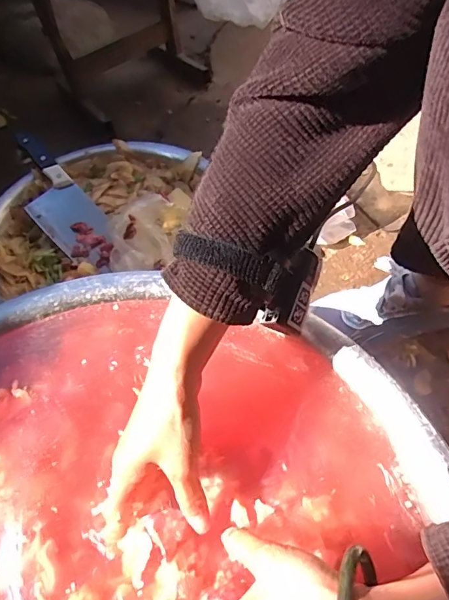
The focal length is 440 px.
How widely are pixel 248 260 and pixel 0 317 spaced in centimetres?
28.7

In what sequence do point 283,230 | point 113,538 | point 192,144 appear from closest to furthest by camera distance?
point 283,230 → point 113,538 → point 192,144

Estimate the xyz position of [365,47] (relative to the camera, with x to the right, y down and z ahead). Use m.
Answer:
(0.078, -0.139, 0.242)

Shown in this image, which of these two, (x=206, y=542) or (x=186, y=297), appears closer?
(x=186, y=297)

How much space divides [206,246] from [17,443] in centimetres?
24.6

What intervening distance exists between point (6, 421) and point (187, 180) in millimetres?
448

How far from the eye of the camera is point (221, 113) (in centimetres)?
96.9

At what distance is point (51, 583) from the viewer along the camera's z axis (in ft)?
1.09

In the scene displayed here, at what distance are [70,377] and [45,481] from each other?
9.1cm

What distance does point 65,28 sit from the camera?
114.6 centimetres

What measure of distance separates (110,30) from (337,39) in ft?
3.98

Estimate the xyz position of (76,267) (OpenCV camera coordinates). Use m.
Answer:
(-0.217, -0.048, 0.649)

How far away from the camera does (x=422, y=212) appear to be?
1.128 ft

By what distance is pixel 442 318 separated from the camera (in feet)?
1.69

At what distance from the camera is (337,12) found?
23.9cm

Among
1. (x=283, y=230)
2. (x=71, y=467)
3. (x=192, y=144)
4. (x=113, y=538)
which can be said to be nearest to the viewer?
(x=283, y=230)

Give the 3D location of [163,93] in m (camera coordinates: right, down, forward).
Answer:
(-0.140, -0.470, 1.004)

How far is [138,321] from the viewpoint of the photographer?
45.1 centimetres

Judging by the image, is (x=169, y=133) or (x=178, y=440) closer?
(x=178, y=440)

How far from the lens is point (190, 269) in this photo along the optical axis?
309 mm

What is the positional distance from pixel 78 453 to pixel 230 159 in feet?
0.91

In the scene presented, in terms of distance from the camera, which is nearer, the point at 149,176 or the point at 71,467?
the point at 71,467

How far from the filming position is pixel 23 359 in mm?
436
